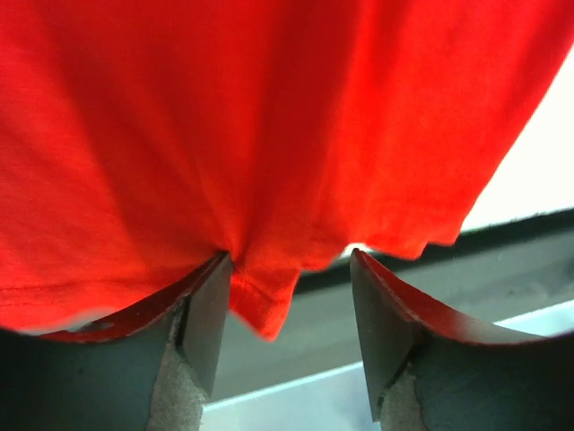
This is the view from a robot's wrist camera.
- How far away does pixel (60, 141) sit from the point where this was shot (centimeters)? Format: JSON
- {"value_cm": 10.0}
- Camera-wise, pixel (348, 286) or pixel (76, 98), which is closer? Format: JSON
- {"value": "pixel (76, 98)"}
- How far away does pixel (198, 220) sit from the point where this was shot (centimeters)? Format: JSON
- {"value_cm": 13.3}
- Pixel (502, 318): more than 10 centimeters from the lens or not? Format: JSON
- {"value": true}
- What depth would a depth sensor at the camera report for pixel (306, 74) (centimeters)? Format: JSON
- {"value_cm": 10.3}
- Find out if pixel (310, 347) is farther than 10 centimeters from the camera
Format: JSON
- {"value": true}
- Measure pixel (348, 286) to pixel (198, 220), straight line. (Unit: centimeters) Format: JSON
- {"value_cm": 10.1}
